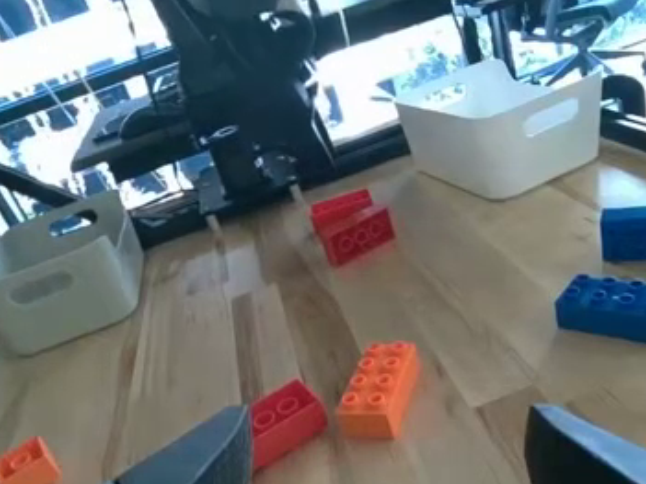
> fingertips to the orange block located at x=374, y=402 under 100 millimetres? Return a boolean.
false
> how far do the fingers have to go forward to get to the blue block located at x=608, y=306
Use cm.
23.3 centimetres or so.
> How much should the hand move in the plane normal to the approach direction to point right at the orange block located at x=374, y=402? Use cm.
Go 0.8 centimetres right and 10.2 centimetres down.
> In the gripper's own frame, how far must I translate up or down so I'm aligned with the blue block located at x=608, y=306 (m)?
The gripper should go 0.054 metres down.
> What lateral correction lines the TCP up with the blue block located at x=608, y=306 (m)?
0.145 metres right or so.
